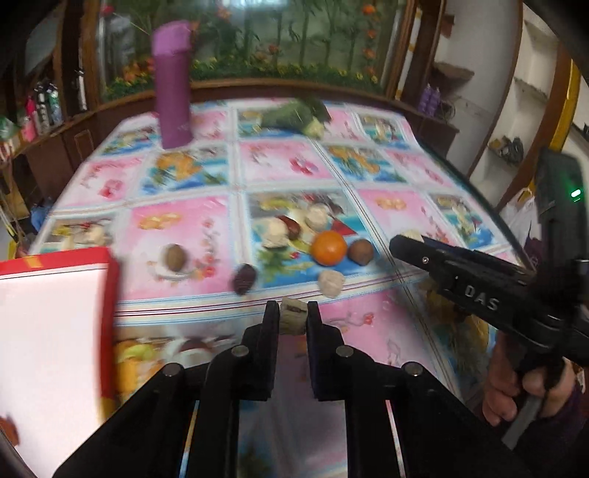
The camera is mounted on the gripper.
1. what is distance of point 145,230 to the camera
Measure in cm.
20.7cm
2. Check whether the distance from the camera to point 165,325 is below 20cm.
yes
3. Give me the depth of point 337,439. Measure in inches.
4.4in
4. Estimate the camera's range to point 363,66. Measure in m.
1.003m
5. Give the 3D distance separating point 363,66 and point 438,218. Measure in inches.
51.2in
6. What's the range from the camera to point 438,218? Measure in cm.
29.0cm
